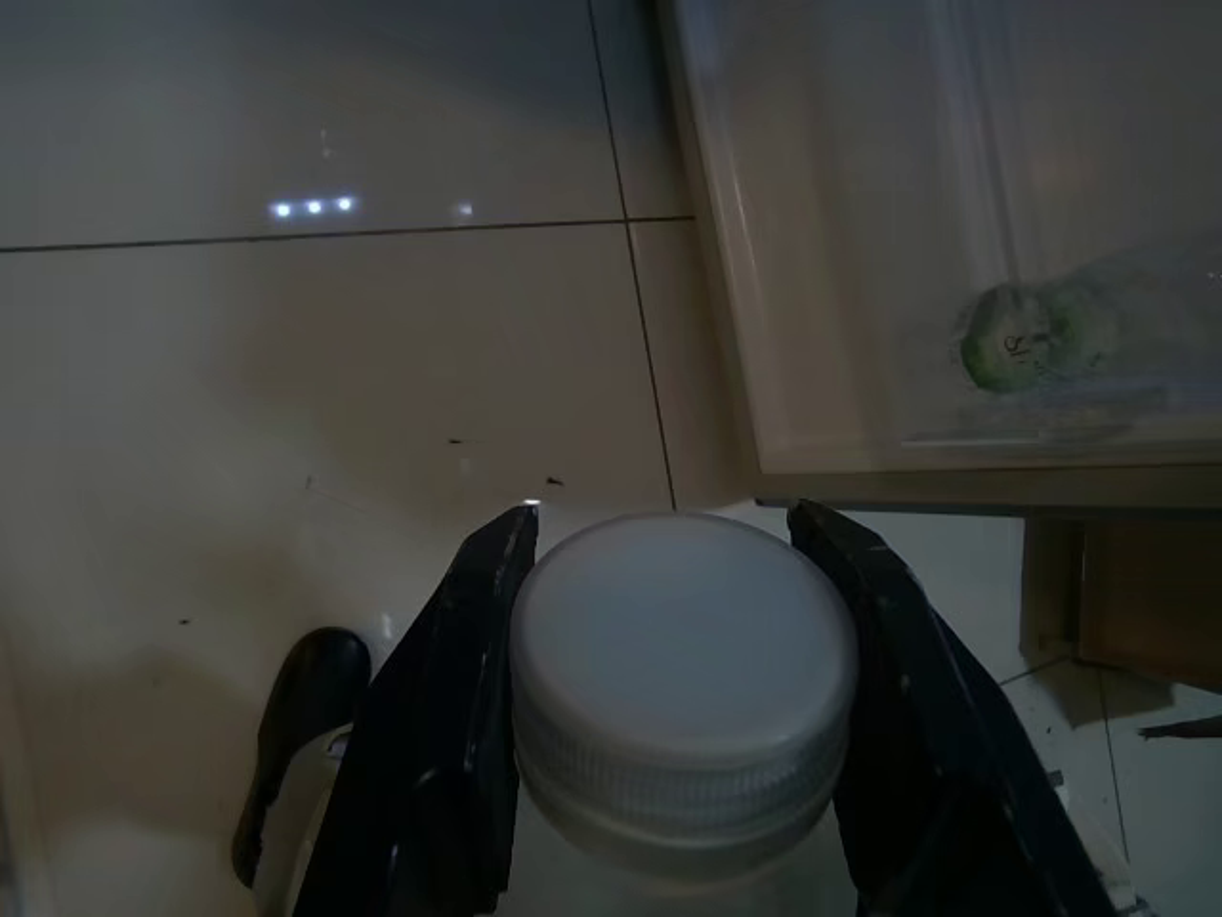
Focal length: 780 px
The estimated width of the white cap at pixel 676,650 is 3 centimetres.
